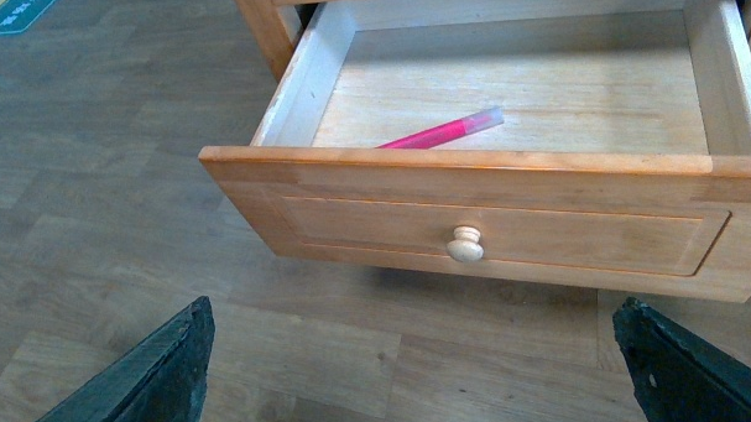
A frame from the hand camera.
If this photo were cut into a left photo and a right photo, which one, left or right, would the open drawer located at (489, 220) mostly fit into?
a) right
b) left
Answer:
a
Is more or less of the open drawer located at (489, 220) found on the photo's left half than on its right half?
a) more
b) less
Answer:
b
